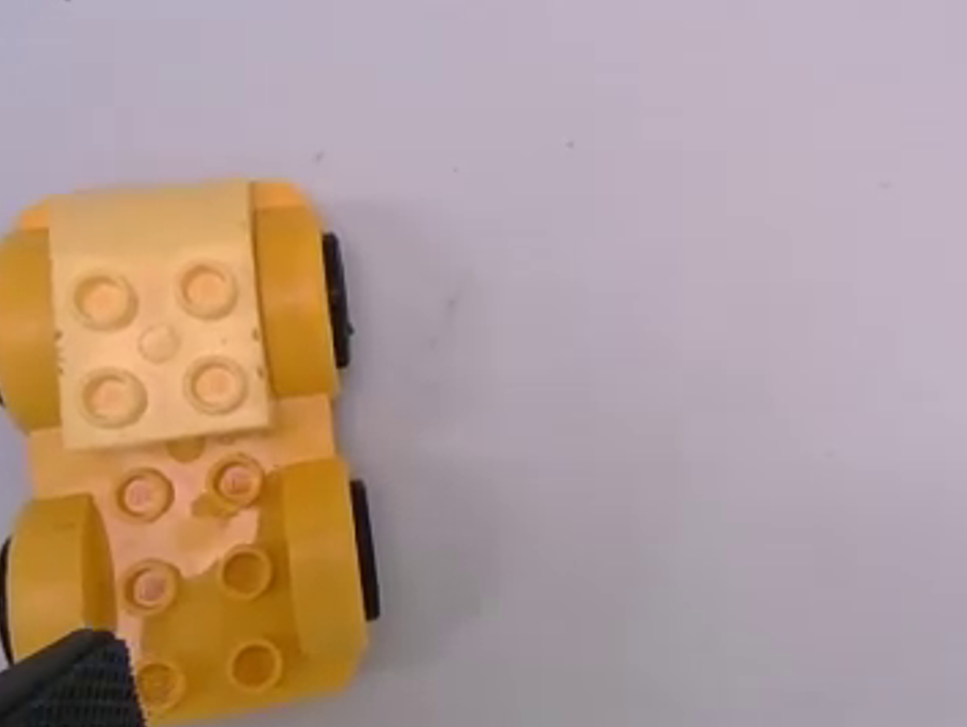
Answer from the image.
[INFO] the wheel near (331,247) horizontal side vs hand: Left.
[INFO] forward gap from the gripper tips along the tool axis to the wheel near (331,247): 11.9cm.
